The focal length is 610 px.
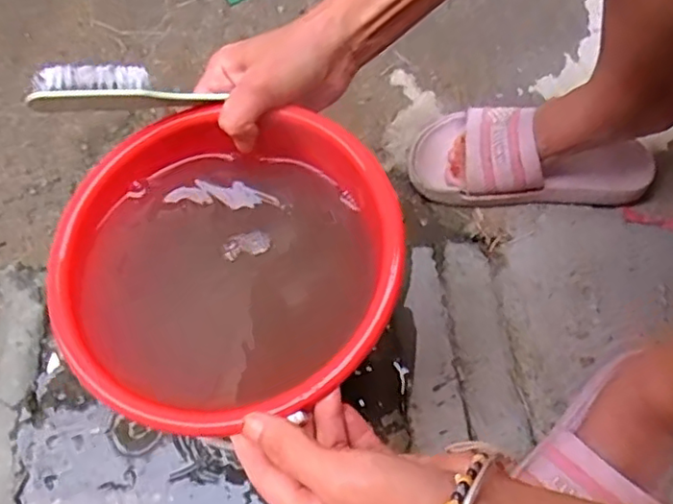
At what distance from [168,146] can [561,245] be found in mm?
394

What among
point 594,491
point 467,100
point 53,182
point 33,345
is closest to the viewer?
point 594,491

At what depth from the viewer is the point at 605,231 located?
2.011ft

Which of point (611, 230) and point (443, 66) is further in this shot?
point (443, 66)

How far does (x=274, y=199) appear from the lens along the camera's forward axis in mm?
400

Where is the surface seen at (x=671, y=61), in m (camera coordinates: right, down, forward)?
(0.250, -0.142, 0.457)

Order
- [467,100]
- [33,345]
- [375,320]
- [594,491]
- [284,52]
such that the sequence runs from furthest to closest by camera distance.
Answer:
[467,100], [33,345], [594,491], [284,52], [375,320]

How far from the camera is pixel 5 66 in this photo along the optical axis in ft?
2.15

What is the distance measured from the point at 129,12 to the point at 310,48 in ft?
1.34

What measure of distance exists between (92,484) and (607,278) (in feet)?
1.58

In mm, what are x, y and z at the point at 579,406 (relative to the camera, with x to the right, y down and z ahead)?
(197, 126, 498)

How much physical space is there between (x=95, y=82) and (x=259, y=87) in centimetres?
9.5

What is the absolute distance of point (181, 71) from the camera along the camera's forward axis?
668mm

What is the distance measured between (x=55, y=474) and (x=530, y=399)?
38.6 cm

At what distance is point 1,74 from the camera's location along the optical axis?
65.1cm

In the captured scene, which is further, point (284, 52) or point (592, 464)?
point (592, 464)

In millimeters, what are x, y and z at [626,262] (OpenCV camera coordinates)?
(280, 10, 591)

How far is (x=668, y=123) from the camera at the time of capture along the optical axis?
0.54m

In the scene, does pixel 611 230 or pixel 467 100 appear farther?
pixel 467 100

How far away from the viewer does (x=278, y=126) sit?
39.7 centimetres

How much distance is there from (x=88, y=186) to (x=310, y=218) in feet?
0.45

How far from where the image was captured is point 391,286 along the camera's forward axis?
0.35m

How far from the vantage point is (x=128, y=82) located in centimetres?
36.5
